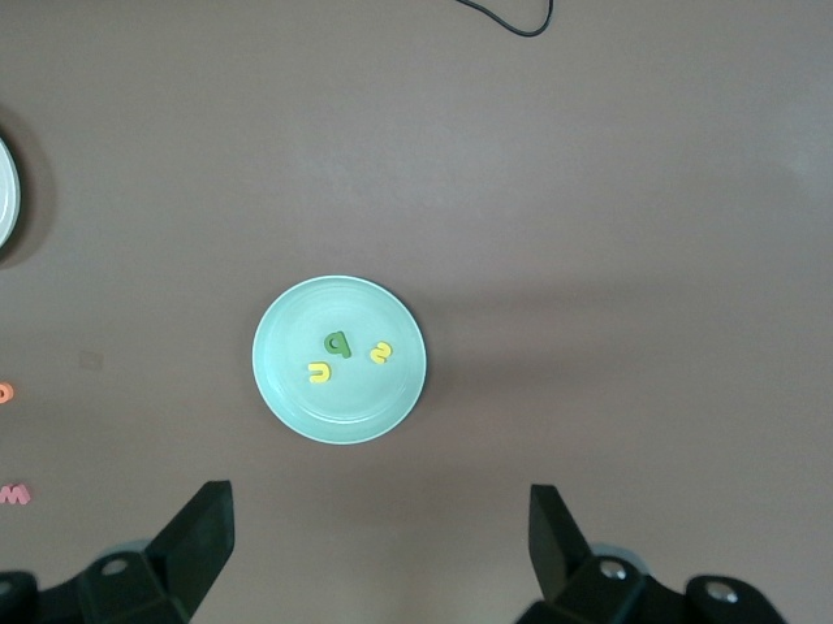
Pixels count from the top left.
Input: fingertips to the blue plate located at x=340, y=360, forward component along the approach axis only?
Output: About 426 mm.
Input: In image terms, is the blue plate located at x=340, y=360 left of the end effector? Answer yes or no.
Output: Yes
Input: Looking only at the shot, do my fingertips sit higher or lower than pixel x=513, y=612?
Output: Higher.
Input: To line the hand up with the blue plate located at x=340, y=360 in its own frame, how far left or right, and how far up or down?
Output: 78 mm to the left, then 44 mm down.
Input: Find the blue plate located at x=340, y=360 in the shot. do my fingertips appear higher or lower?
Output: Lower.
